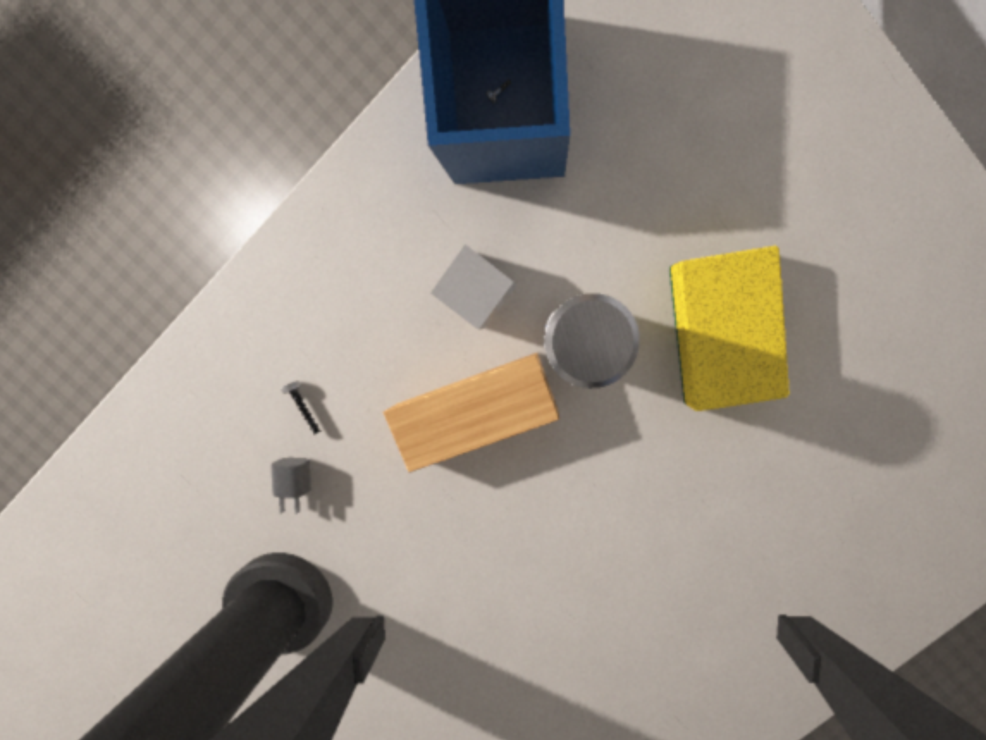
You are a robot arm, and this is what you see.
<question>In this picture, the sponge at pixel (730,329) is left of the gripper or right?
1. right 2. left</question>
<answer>1.</answer>
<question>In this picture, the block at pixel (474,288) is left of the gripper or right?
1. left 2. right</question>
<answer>1.</answer>
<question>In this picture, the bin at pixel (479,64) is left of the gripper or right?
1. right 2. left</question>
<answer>2.</answer>
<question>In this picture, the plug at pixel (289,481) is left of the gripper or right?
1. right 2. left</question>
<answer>2.</answer>
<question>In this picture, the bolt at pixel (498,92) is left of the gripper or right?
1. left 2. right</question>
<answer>1.</answer>
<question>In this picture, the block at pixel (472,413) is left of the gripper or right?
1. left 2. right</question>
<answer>1.</answer>
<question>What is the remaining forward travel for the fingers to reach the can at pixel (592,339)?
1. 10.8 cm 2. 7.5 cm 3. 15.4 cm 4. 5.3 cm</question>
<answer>3.</answer>
